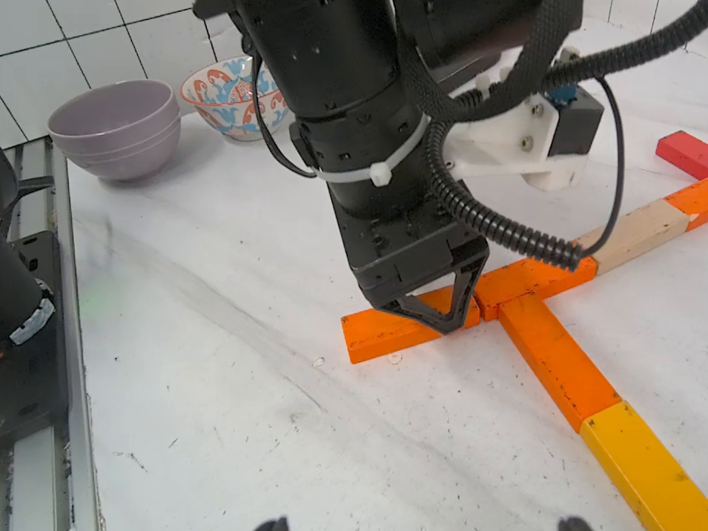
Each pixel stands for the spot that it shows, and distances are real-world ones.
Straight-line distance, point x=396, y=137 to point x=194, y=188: 0.34 m.
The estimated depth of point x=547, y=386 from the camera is 0.28 m.
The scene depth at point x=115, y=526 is 0.28 m.
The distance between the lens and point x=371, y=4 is 0.19 m.
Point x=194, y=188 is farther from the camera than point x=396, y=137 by 0.29 m.
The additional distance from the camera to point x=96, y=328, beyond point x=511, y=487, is 0.14 m.
